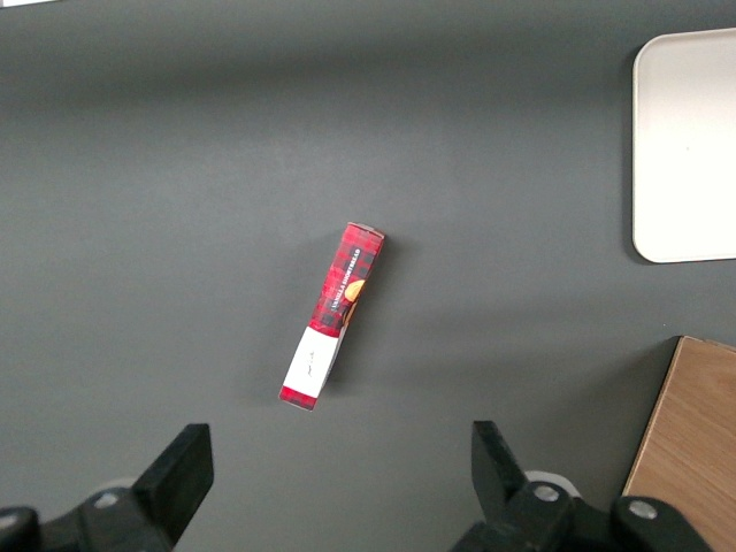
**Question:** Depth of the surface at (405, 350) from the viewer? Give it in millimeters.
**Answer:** Approx. 572mm.

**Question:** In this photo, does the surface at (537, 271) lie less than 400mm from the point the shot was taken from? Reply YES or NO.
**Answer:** NO.

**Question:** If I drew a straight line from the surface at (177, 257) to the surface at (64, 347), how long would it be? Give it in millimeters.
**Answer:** Approx. 199mm.

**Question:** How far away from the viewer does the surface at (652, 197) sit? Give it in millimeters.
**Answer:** Approx. 535mm.

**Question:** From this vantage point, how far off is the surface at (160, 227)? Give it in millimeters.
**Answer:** Approx. 560mm.

